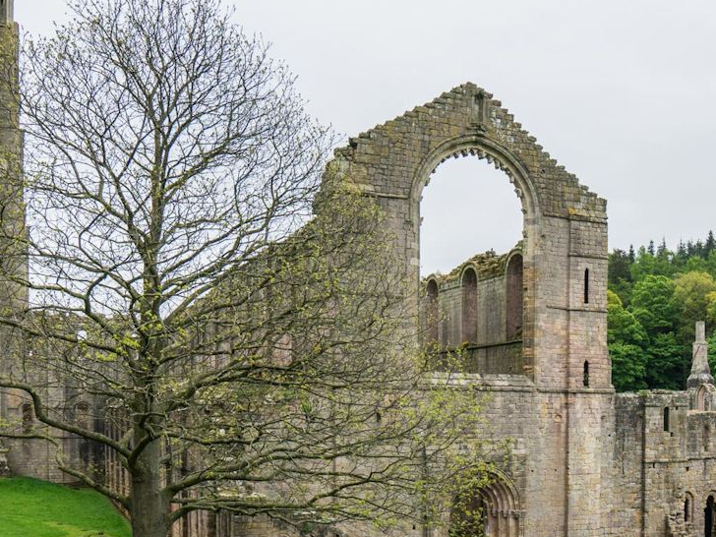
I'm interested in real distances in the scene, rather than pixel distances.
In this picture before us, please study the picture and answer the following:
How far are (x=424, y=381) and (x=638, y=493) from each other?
14.5m

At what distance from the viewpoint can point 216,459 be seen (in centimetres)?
1948

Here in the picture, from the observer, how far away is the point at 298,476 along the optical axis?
1960 cm

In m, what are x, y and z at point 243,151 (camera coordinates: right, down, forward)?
(-1.98, -2.11, 17.98)

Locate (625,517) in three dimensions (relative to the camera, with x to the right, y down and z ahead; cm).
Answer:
(893, 837, 2957)

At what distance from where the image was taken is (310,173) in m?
18.0

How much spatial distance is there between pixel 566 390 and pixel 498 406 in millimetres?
2280

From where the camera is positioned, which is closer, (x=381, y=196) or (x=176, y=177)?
(x=176, y=177)

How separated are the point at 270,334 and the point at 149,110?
4.65 meters

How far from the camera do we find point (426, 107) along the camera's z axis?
26.5 metres

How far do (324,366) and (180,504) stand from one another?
3881 millimetres

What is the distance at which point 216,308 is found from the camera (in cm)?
1655

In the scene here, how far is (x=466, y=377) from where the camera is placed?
25.3 meters

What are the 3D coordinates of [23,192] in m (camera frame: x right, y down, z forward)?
(-5.60, -1.25, 17.51)

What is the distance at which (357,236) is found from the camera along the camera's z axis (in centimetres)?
1782

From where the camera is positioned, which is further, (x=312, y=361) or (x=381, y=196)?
(x=381, y=196)

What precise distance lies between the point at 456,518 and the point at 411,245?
13021 millimetres

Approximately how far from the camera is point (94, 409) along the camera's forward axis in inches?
1681

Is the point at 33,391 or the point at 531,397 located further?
the point at 531,397

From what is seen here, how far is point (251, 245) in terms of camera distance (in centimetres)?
1779

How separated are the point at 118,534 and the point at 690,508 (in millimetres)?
19889
